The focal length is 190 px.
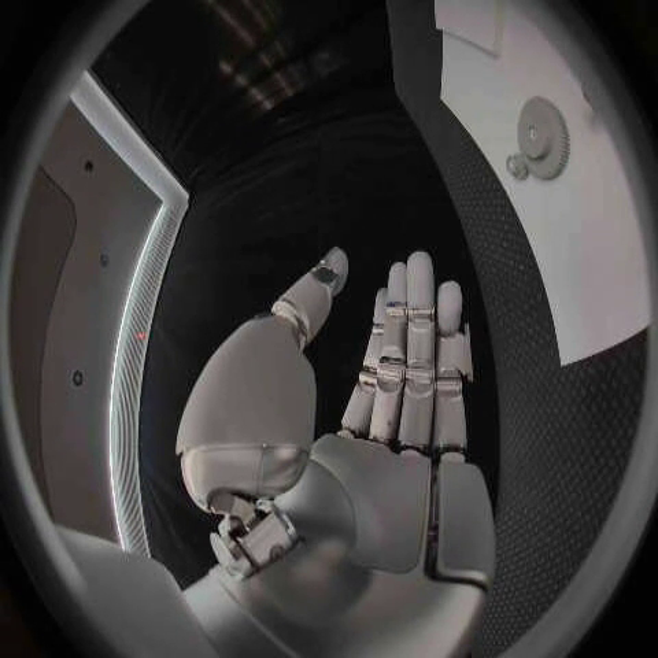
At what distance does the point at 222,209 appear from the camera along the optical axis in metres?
0.883

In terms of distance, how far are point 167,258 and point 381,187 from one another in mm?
1486

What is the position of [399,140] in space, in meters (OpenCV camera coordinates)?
(0.288, -0.654, 0.620)

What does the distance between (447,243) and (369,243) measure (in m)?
0.244

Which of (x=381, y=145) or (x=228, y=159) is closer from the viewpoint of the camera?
(x=381, y=145)

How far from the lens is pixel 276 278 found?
2.118 feet

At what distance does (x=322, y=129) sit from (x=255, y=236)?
586mm

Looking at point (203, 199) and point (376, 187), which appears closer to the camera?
point (376, 187)

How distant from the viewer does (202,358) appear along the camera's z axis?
703mm

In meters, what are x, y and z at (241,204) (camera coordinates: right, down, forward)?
(-0.467, -0.519, 0.823)

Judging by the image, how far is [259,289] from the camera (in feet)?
2.163

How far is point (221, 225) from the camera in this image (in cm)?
84.9

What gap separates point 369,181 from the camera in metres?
0.617

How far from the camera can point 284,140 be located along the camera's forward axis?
33.10 inches

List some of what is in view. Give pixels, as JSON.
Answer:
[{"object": "gear", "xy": [547, 135]}]

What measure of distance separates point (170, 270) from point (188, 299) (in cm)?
43.8

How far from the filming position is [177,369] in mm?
760

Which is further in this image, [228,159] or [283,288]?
[228,159]
